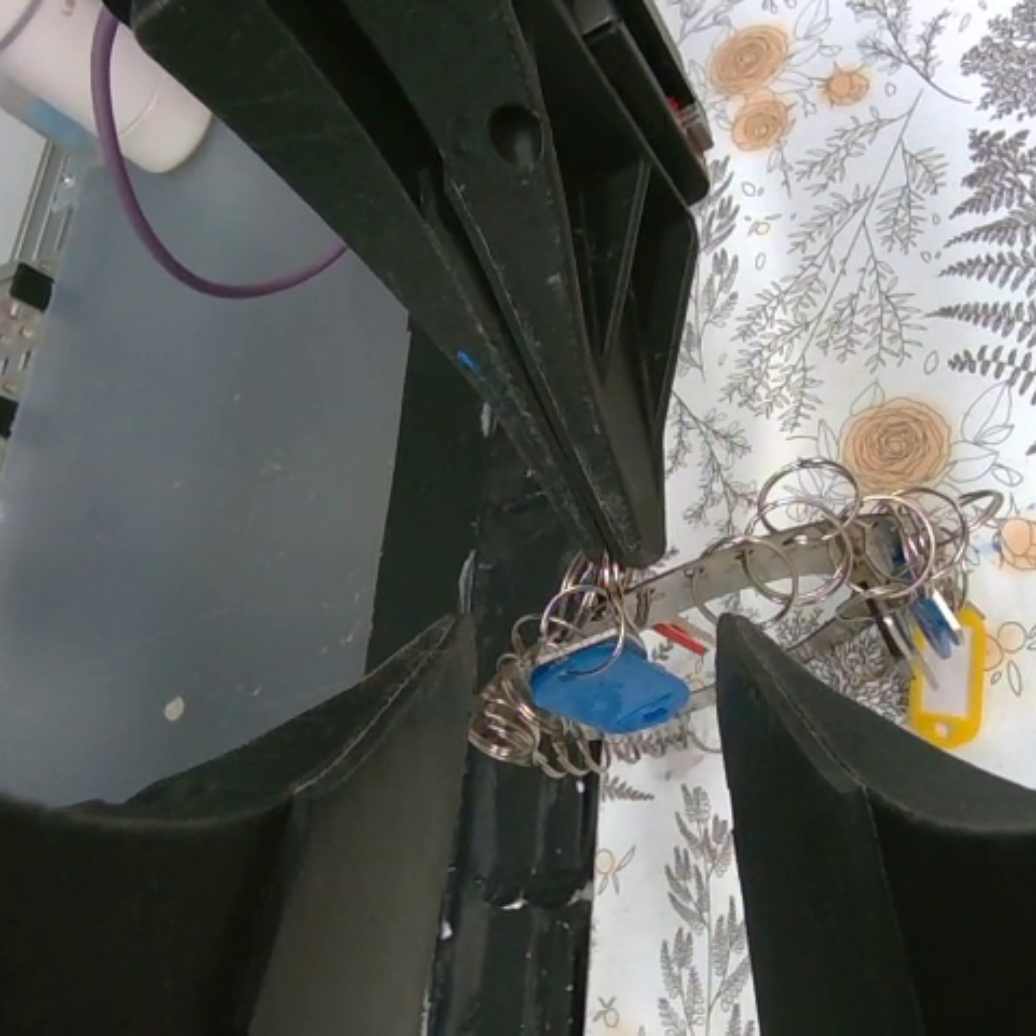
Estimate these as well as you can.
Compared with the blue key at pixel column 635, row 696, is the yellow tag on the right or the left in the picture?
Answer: right
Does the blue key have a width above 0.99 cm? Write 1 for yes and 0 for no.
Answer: 1
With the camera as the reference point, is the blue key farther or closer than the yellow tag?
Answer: closer
